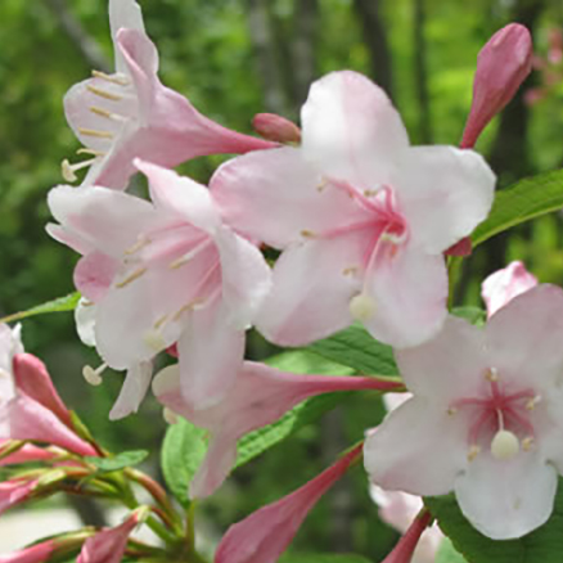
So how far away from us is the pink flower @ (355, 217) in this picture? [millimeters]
180 millimeters
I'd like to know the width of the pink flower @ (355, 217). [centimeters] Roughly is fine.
3 centimeters
